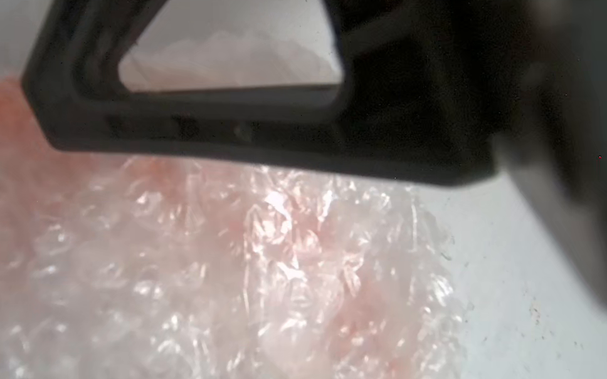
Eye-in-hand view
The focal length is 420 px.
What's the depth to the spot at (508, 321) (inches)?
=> Approximately 7.0 inches.
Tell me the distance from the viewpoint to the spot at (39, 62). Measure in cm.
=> Approximately 6.7 centimeters.
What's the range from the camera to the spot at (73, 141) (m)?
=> Approximately 0.070 meters.
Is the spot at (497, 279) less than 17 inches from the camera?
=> Yes.
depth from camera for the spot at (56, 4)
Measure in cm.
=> Approximately 6.5 centimeters.
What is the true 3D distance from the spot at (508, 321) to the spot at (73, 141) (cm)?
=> Approximately 17.4 centimeters.
